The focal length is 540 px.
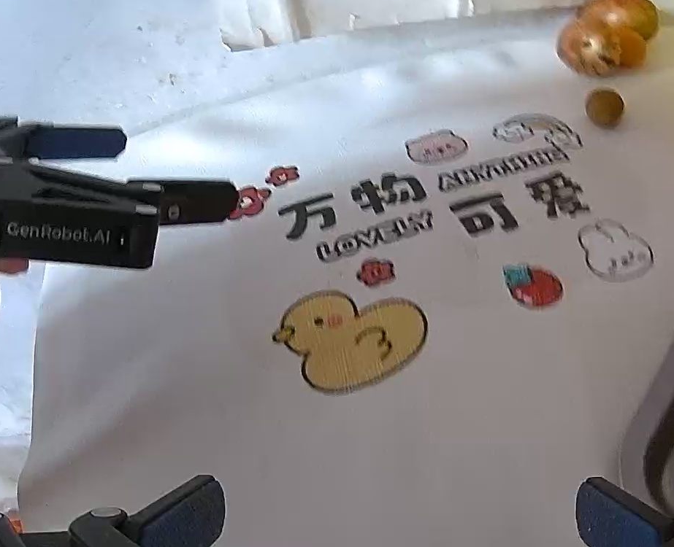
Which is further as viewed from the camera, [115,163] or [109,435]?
[115,163]

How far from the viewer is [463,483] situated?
19.9 centimetres

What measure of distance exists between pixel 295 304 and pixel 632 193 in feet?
0.668

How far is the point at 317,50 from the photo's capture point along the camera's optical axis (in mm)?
412

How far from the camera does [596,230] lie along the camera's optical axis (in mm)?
273

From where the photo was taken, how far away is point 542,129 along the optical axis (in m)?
0.339

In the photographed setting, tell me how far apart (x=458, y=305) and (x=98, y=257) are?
0.165 metres

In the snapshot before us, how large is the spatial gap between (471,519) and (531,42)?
39.5 cm

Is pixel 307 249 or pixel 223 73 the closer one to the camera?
pixel 307 249

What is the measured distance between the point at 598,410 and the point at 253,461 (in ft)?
0.490

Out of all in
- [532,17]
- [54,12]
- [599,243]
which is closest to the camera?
[599,243]

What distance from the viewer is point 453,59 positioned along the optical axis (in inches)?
16.33

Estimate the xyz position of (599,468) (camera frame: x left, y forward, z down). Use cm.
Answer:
(-10.4, 18.9, 7.6)

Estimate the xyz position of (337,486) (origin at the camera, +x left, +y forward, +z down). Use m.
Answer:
(0.001, 0.209, 0.085)

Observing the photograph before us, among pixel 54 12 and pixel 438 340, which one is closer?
pixel 438 340

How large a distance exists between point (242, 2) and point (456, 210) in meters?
0.223

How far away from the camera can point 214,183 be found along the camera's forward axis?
0.216m

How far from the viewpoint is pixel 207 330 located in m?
0.276

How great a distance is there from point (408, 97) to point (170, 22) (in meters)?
0.189

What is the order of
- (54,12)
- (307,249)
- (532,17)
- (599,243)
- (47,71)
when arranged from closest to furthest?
1. (599,243)
2. (307,249)
3. (54,12)
4. (47,71)
5. (532,17)

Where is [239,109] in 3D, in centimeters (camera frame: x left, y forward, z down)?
(7.8, 41.4, -13.0)

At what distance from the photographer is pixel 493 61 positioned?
406mm

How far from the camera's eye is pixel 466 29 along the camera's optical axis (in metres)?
0.416
